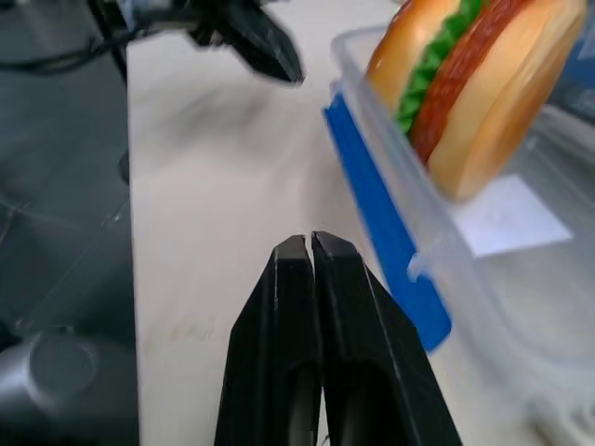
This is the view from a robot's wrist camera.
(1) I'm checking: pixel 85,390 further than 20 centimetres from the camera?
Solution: Yep
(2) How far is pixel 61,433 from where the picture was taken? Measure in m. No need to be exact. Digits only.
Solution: 0.29
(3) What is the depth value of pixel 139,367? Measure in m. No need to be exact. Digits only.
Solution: 0.19
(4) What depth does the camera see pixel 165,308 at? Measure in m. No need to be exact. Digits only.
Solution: 0.22
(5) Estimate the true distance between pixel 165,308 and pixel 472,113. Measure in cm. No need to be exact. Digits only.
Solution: 19
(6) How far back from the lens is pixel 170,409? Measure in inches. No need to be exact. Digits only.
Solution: 7
